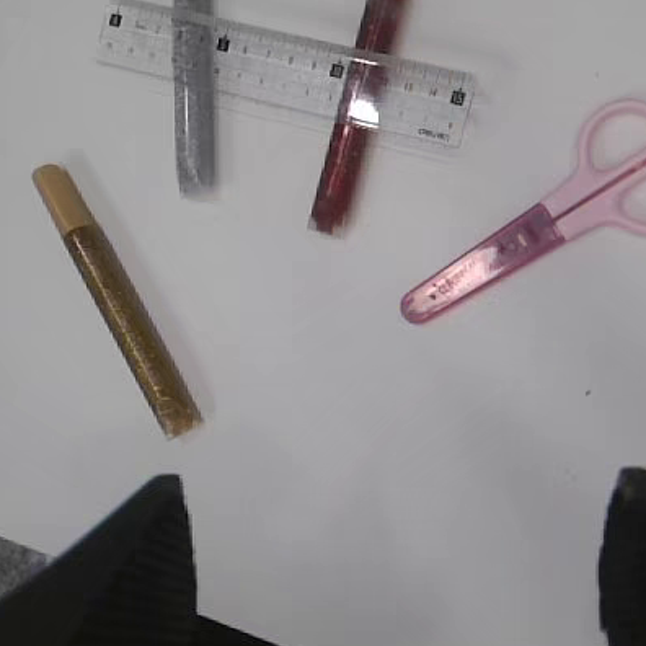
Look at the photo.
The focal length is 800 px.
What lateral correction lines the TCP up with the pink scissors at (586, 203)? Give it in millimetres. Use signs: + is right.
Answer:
78
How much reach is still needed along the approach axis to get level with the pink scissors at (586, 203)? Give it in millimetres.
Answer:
198
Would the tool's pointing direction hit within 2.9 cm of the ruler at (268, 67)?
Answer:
nope
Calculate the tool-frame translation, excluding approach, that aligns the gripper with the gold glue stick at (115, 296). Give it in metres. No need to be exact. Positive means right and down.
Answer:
[-0.11, 0.06]
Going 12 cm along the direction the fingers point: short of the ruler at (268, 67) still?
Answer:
yep
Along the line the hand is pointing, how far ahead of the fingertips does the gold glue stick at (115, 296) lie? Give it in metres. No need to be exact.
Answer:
0.22
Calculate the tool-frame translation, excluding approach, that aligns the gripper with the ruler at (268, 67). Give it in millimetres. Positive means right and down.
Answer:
[-45, -34]
